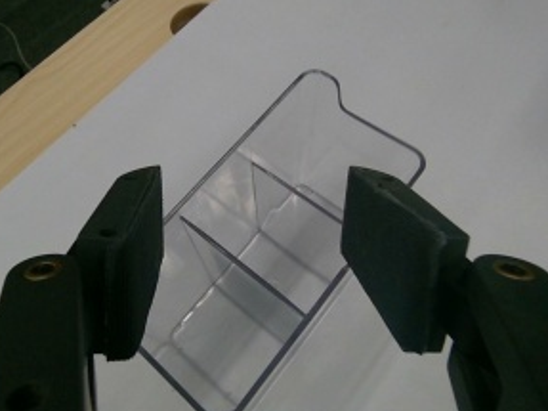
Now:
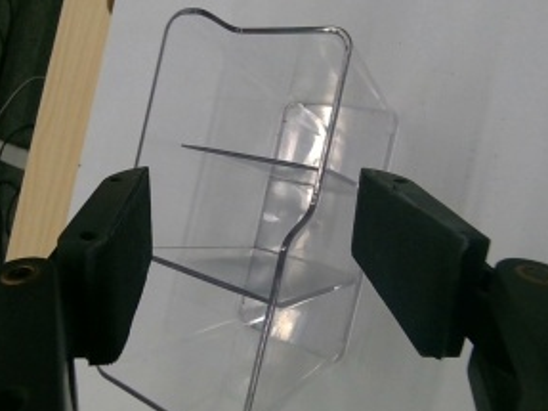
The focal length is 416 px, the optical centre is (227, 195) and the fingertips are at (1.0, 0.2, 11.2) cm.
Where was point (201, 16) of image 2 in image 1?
[332, 82]
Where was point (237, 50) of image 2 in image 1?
[321, 124]
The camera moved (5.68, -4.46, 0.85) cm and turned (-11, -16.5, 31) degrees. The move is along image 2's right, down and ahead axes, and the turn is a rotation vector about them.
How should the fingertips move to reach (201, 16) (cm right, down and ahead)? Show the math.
Same point in image 1: (332, 82)
Lens distortion: small
Without the rotation = (332, 82) rotated by (11, 16.5, -31) degrees = (367, -106)
Shift in x = 367 - 201 = 166 px
Pixels from centre = 367 - 227 = 140 px
Depth = (focal length · move right - pixels from centre · move ahead) / shift = (416 · 5.68 - 140 · 0.85) / 166 = (2362.88 - 119) / 166 = 2243.88 / 166 = 13.5 cm
Right of the camera = (x - centre x) · depth / focal length = (201 - 227) · 13.5 / 416 = -0.8 cm
Down from the camera = (y - centre y) · depth / focal length = (16 - 195) · 13.5 / 416 = -5.8 cm
From the fingertips = (right, down, depth) - fingertips = (-0.8, -5.8, 13.5) - (1.0, 0.2, 11.2) = (-1.8, -6.0, 2.3) cm
Would the fingertips close on that exact spot? no
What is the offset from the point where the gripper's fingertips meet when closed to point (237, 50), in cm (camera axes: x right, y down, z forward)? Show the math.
Same point in image 1: (321, 124)
Lens distortion: small
Without the rotation = (321, 124) rotated by (11, 16.5, -31) degrees = (380, -52)
Shift in x = 380 - 237 = 143 px
Pixels from centre = 380 - 227 = 153 px
Depth = (focal length · move right - pixels from centre · move ahead) / shift = (416 · 5.68 - 153 · 0.85) / 143 = (2362.88 - 130.05) / 143 = 2232.83 / 143 = 15.6 cm
Right of the camera = (x - centre x) · depth / focal length = (237 - 227) · 15.6 / 416 = 0.4 cm
Down from the camera = (y - centre y) · depth / focal length = (50 - 195) · 15.6 / 416 = -5.4 cm
From the fingertips = (right, down, depth) - fingertips = (0.4, -5.4, 15.6) - (1.0, 0.2, 11.2) = (-0.6, -5.6, 4.4) cm
Would the fingertips close on that exact spot? no
